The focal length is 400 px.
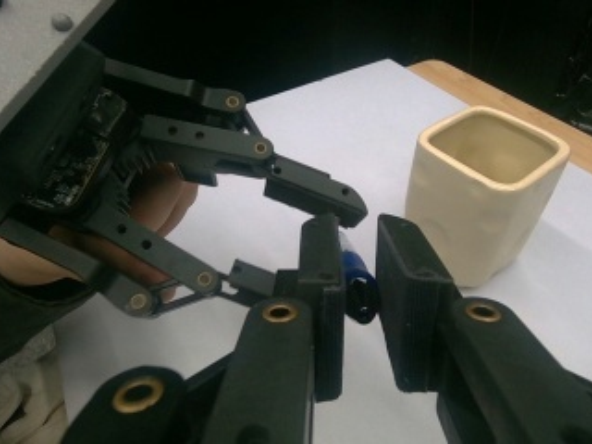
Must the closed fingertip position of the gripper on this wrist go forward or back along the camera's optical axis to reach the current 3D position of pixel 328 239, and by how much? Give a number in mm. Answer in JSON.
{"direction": "back", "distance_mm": 18}

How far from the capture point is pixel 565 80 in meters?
1.469

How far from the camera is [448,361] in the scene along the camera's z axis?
71 millimetres

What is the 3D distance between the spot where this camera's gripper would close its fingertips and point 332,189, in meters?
0.049

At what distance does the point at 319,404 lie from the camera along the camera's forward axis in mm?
257

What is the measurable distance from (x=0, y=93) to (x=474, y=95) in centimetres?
58.1

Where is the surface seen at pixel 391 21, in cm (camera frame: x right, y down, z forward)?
(31.8, -67.0, 132.3)

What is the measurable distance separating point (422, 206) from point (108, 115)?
216mm

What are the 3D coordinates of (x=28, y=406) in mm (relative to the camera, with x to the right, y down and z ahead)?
(-188, 130, 289)

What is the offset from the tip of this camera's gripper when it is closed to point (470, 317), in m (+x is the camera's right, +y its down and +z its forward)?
(0.016, 0.010, -0.046)

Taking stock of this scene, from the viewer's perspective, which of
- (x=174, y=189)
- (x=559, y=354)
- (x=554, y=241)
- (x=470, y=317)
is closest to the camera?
(x=470, y=317)

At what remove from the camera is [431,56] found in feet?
4.764

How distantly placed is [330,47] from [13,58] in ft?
4.055

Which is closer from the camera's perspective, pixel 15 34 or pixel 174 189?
pixel 15 34

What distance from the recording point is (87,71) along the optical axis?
5.79 inches

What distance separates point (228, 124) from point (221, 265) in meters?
0.190

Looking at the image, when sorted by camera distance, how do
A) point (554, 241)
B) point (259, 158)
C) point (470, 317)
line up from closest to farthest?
point (470, 317)
point (259, 158)
point (554, 241)

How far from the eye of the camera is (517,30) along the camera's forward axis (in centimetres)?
139.6

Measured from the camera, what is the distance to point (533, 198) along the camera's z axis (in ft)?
0.825

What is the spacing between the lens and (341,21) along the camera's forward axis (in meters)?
1.203

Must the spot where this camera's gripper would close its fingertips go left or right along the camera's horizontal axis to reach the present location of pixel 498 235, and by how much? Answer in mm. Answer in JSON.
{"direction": "right", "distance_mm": 121}

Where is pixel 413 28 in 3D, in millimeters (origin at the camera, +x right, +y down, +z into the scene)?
(411, -675, 1381)

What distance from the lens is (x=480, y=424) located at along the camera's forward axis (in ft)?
0.203

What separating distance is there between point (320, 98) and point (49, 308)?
407 millimetres

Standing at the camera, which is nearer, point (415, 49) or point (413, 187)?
point (413, 187)

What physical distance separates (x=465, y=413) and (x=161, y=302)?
114 millimetres

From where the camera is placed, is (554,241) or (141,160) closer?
(141,160)
